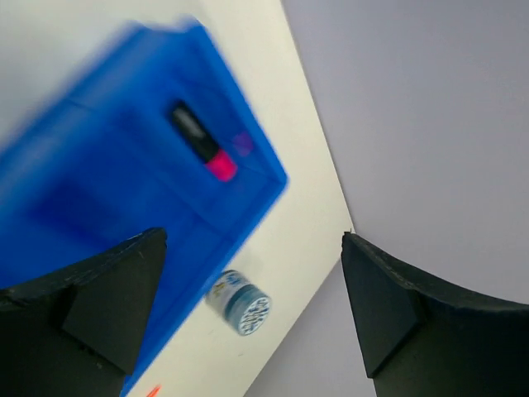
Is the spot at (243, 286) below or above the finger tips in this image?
below

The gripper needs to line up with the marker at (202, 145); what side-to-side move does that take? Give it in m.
left 0.06 m

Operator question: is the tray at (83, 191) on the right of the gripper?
no

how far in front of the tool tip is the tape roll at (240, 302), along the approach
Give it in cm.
about 9 cm

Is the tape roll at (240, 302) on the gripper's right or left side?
left

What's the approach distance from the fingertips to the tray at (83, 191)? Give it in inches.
about 4 in

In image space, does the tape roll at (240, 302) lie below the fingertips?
yes

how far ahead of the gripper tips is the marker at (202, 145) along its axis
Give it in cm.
about 17 cm

